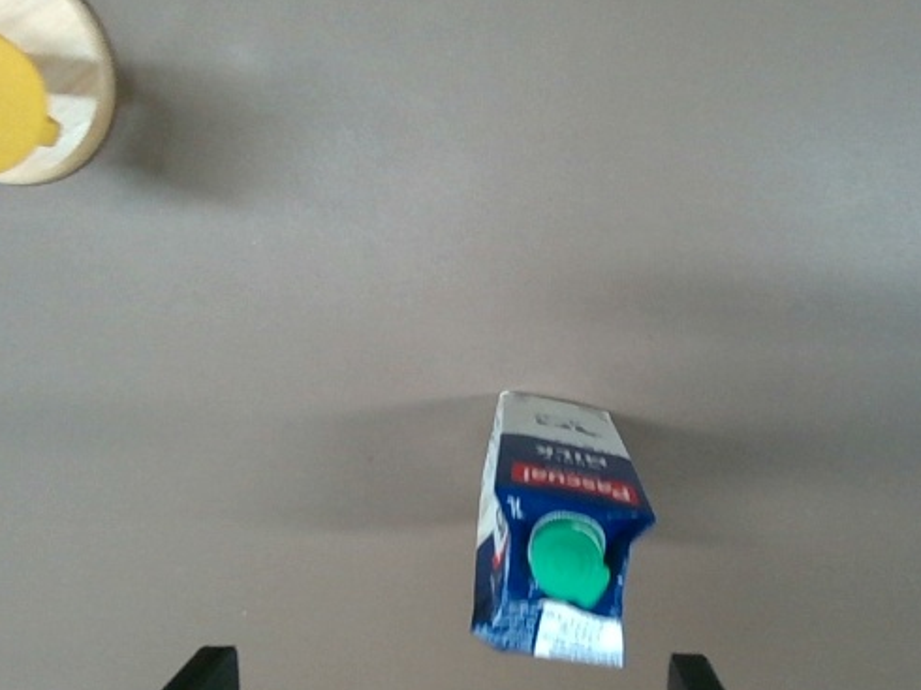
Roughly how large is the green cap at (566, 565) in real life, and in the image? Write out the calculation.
Physical size ≈ 3.5 cm
Endpoints: (557, 596), (583, 515)
Apparent size = √((583 - 557)² + (596 - 515)²) = 85 px
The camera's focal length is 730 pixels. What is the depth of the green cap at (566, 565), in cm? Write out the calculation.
Distance = focal length · physical size / apparent size = 730 · 3.5 / 85 = 30.1 cm
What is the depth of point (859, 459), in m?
0.504
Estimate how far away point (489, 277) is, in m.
0.477
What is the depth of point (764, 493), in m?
0.511
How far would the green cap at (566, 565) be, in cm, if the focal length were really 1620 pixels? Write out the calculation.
Distance = focal length · physical size / apparent size = 1620 · 3.5 / 85 = 66.7 cm
